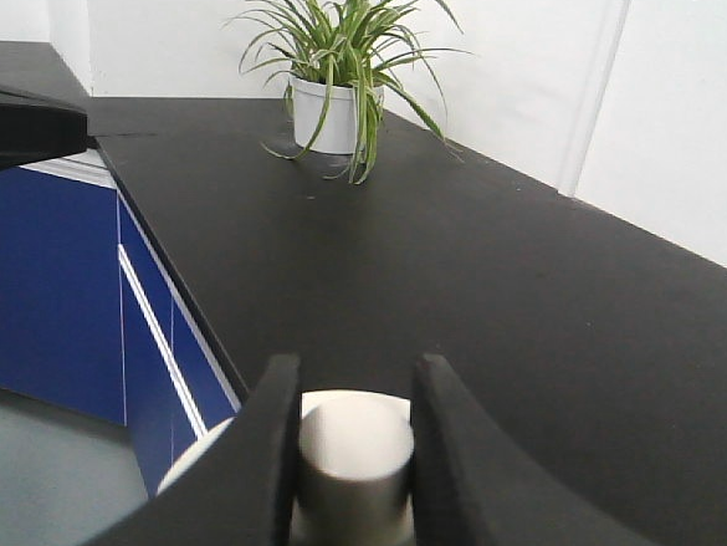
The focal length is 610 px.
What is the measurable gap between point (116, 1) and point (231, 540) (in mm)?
1438

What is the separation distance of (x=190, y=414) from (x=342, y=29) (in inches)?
27.30

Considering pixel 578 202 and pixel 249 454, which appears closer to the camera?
pixel 249 454

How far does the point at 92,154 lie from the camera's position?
1.13 m

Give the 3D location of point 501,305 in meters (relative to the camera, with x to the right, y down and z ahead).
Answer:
(0.162, 0.038, 0.727)

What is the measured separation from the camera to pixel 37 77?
1.43 metres

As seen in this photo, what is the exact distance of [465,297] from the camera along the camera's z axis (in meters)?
0.73

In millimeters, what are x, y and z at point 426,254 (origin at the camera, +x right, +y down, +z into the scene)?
(86, -25, 829)

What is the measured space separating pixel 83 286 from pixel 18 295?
187 mm

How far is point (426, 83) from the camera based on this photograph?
1454mm

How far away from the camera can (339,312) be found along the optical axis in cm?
66.6

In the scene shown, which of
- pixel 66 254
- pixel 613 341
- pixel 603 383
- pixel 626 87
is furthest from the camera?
pixel 66 254

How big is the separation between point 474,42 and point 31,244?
3.320 feet

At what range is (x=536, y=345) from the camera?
65.9 cm

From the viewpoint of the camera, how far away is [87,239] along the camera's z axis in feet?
3.95

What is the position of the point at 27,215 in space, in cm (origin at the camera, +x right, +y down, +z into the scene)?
(-66.9, -11.5, 122.3)

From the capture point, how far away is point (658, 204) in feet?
3.29

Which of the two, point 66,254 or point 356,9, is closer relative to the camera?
point 356,9

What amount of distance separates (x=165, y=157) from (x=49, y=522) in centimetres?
81.1

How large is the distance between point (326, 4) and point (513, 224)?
74.1 cm

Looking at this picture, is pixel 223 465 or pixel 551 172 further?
pixel 551 172

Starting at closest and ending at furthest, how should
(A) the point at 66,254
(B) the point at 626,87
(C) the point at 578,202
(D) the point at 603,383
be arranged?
(D) the point at 603,383 < (B) the point at 626,87 < (C) the point at 578,202 < (A) the point at 66,254

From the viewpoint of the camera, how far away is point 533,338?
0.67m
